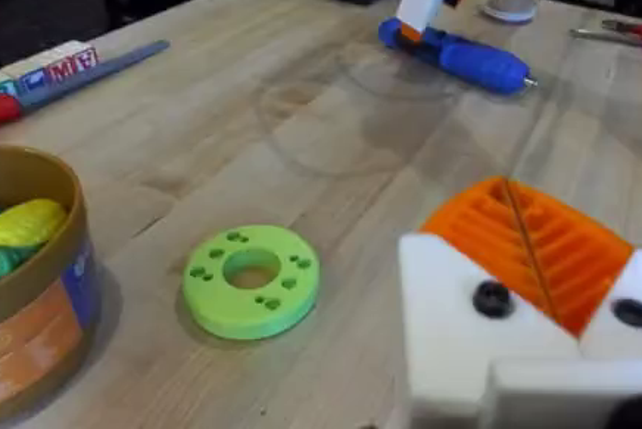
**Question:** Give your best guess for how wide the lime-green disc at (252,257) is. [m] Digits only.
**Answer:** 0.086

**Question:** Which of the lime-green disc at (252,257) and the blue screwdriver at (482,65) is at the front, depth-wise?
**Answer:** lime-green disc

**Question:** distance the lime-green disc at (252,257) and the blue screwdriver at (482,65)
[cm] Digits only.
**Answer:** 35.6

